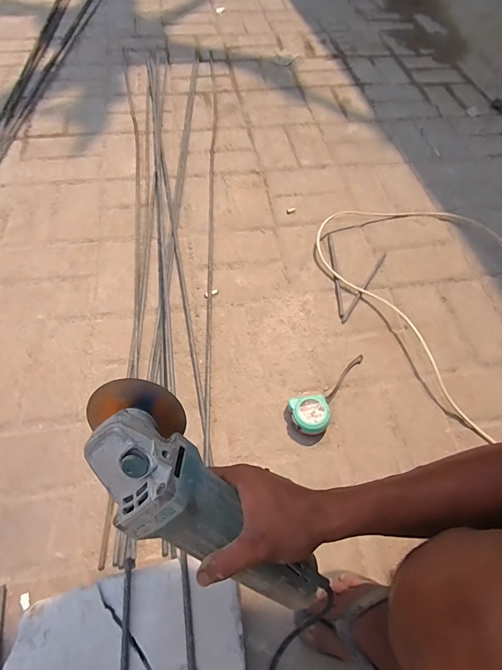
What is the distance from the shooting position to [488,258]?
853 millimetres

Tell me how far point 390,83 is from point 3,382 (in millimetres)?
1578

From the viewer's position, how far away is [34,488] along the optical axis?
1.858ft

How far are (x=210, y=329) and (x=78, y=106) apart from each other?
96.9 centimetres

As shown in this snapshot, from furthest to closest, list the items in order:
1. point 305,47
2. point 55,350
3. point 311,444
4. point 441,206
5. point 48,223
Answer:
point 305,47 → point 441,206 → point 48,223 → point 55,350 → point 311,444

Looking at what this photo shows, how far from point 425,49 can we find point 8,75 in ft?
5.323

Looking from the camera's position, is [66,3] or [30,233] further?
[66,3]

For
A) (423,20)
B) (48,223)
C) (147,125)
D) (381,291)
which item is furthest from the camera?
(423,20)

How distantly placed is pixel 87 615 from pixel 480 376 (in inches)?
28.95

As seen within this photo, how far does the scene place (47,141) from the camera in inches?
40.69

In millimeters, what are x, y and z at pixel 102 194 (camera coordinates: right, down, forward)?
(-381, -360, 925)

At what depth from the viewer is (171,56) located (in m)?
1.356

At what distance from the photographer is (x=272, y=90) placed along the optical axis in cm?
126.2

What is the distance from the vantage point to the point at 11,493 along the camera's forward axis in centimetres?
56.0

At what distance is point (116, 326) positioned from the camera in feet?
2.386

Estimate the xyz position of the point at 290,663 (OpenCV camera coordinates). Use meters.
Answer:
(0.052, 0.433, 0.476)

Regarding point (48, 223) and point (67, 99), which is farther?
point (67, 99)

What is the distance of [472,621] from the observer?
0.168 meters

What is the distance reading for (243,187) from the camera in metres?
0.968

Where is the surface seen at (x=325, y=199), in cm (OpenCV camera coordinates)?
(19.6, -35.4, 94.7)

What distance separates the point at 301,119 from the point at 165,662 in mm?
1320

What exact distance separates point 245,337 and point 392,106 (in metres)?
1.089

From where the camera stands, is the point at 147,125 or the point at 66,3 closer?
the point at 147,125
